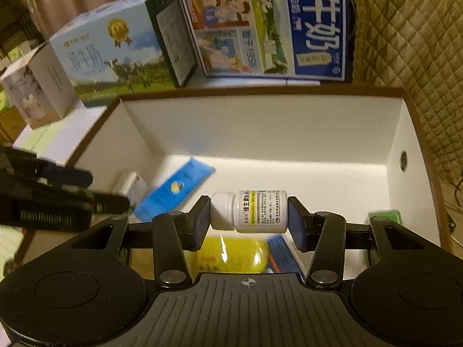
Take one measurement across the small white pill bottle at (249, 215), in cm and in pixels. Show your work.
Actual size ≈ 2.3 cm
Opposite edges: (249, 190), (249, 232)
Size in pixels = 232 - 190 = 42 px
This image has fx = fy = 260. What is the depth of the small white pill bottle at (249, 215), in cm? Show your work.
Distance = focal length · actual size / size in pixels = 260 · 2.3 / 42 = 14.2 cm
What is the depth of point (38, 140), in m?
0.493
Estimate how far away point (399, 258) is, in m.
0.059
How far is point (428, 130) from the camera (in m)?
0.506
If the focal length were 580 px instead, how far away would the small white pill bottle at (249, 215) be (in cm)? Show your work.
Distance = focal length · actual size / size in pixels = 580 · 2.3 / 42 = 31.8 cm
